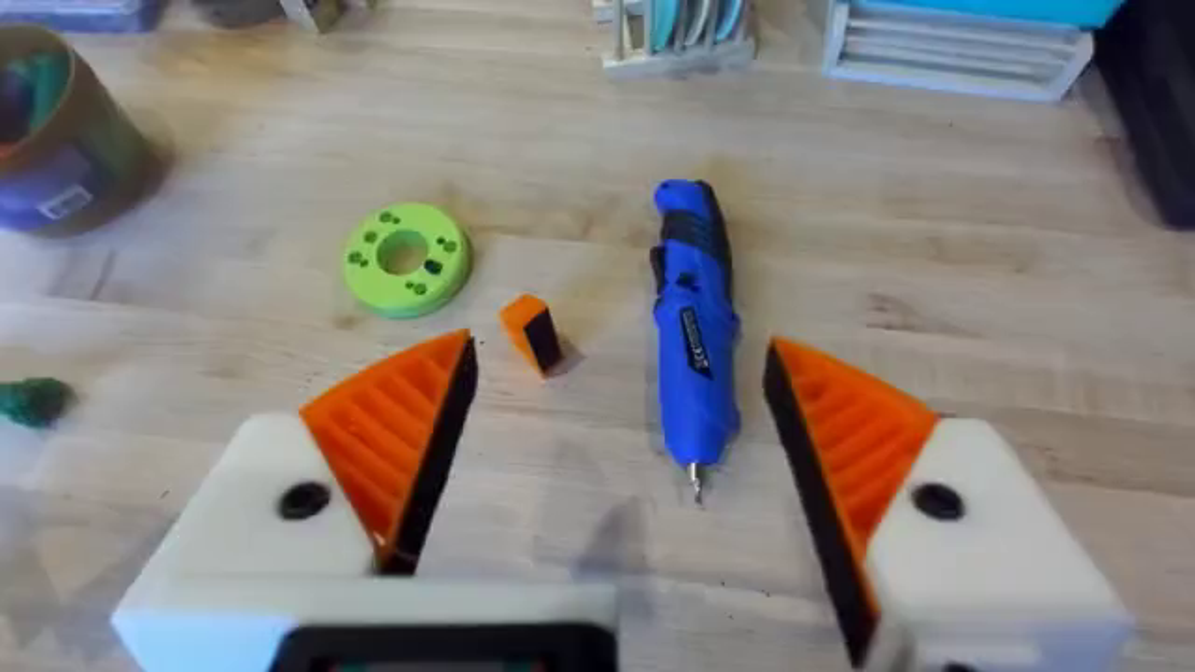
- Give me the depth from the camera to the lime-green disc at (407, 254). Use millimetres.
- 508 millimetres
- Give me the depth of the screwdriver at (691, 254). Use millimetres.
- 460 millimetres
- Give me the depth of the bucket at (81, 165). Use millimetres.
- 495 millimetres
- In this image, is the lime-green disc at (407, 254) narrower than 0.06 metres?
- no
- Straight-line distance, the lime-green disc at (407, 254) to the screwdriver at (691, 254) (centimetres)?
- 21.1 centimetres
